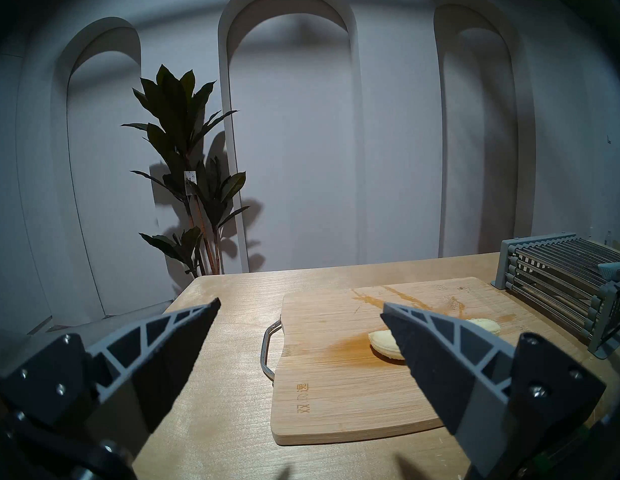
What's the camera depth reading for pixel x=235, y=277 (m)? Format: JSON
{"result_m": 0.55}

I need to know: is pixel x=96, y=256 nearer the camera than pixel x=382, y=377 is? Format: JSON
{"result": false}

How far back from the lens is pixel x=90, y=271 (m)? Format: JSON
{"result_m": 1.69}

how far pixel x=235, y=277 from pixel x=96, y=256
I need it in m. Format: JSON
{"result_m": 1.86}

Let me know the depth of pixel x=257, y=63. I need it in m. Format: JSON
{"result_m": 1.42}

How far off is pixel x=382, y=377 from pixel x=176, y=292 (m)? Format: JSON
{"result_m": 1.65}

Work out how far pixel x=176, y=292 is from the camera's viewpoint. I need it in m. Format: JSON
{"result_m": 1.56}

